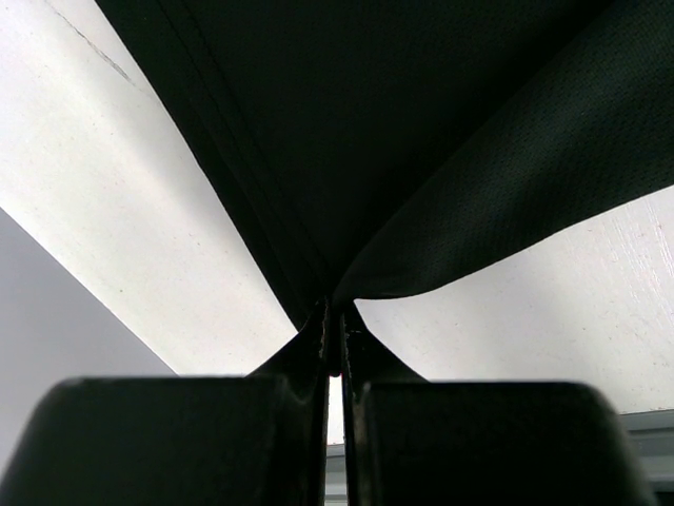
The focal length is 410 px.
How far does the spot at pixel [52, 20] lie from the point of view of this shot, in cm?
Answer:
14.1 centimetres or so.
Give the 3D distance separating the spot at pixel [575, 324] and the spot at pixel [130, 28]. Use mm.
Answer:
Somewhere around 180 millimetres.
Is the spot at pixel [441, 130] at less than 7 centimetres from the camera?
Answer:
no
